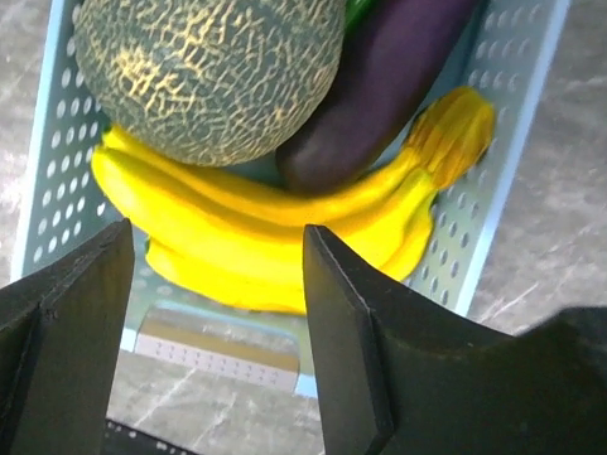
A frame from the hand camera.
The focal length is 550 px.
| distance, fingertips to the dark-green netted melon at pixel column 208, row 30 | 8.0 cm |
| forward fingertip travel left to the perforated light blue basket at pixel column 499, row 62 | 12.3 cm |
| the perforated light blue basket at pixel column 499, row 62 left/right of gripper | right |
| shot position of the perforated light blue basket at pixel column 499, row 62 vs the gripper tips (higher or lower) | higher |
